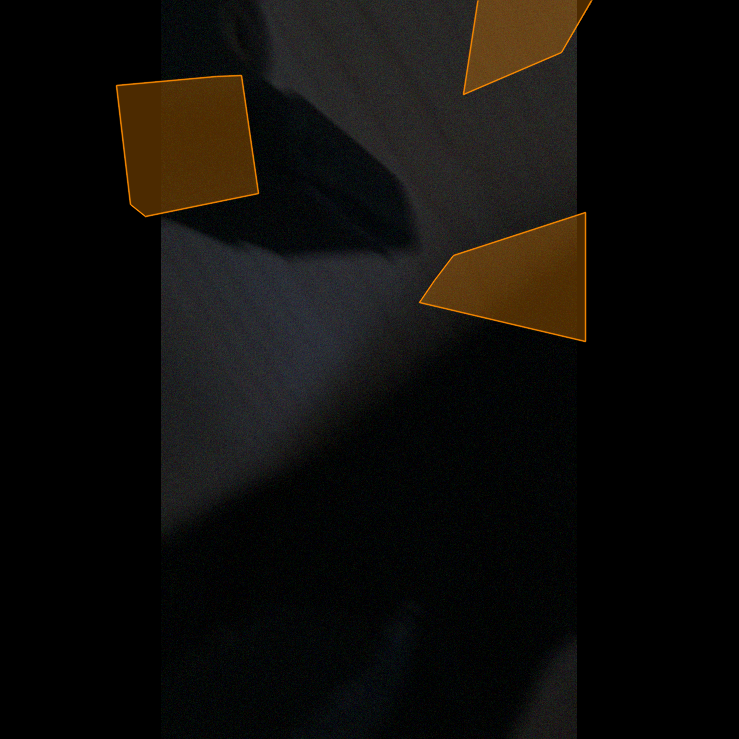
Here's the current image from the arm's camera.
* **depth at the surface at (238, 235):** 93 mm
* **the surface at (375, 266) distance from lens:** 154 mm
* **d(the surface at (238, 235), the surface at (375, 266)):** 64 mm
